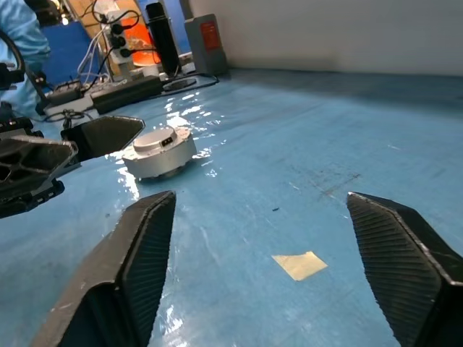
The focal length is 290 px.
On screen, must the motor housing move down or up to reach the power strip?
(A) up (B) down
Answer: (A)
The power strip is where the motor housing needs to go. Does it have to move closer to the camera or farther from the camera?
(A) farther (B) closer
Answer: (A)
